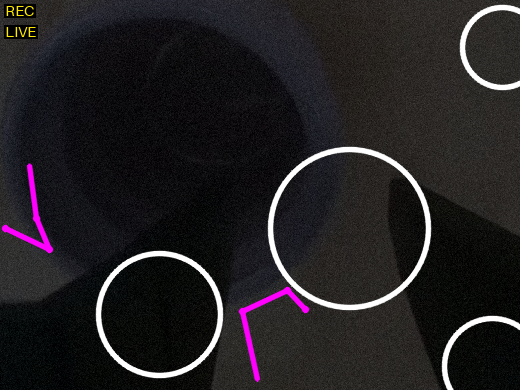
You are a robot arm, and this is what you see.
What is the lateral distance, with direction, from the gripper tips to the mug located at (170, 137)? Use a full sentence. The lateral offset of the mug located at (170, 137) from the gripper fingertips is 2.1 in to the left.
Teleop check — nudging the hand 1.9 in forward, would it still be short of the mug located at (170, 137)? Yes
